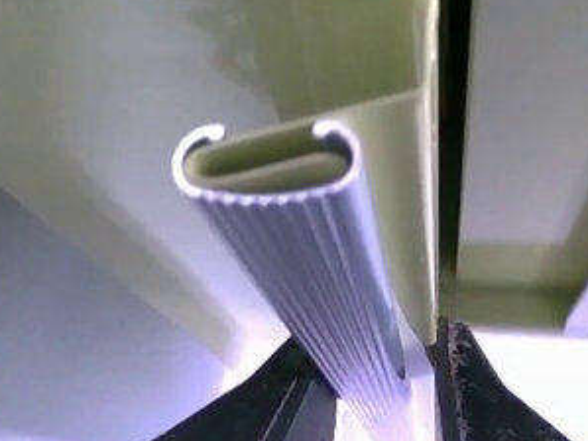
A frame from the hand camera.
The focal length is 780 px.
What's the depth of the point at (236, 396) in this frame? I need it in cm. It's roughly 10.4 cm from the lens.
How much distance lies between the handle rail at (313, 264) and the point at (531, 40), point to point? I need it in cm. Roughly 8.0 cm in a straight line.
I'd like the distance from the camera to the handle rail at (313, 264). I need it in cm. The handle rail at (313, 264) sits about 7.3 cm away.
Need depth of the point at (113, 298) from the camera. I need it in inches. Somewhere near 8.0 in.
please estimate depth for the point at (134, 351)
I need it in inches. Around 8.5 in.
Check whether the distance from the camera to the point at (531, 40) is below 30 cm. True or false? True
